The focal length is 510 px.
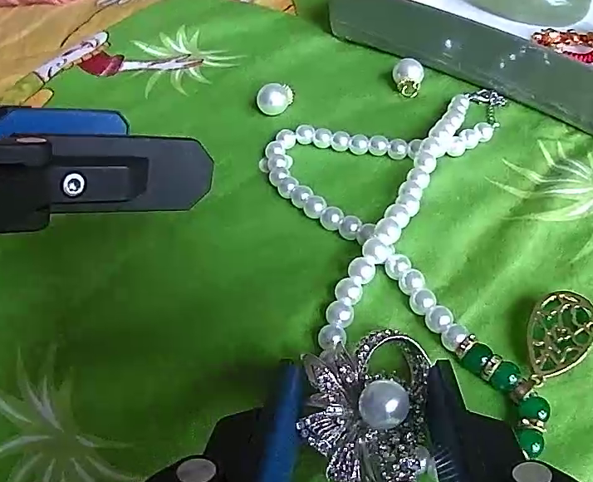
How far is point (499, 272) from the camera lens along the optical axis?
0.487 feet

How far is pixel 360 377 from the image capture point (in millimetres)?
119

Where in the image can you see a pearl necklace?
(412, 193)

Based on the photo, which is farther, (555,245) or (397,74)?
(397,74)

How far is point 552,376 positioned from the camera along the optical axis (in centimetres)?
12.3

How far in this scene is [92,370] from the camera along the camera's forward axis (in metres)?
0.145

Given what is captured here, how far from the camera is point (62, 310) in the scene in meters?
0.161

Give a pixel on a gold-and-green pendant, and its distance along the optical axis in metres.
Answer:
(556, 334), 0.126 metres

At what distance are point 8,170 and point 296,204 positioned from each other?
10.1cm

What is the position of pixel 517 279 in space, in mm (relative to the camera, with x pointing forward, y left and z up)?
(146, -67, -12)

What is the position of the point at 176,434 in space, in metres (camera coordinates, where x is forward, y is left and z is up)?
(0.129, 0.033, -0.051)

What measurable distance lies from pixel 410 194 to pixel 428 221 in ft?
0.040

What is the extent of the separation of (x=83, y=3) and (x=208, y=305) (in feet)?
2.997

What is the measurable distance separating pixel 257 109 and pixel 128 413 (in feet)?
0.458

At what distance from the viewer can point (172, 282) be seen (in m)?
0.163

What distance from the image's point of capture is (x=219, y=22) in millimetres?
286

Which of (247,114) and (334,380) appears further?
(247,114)

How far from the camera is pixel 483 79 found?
0.207 m

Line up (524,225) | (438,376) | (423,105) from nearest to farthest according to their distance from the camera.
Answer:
(438,376), (524,225), (423,105)
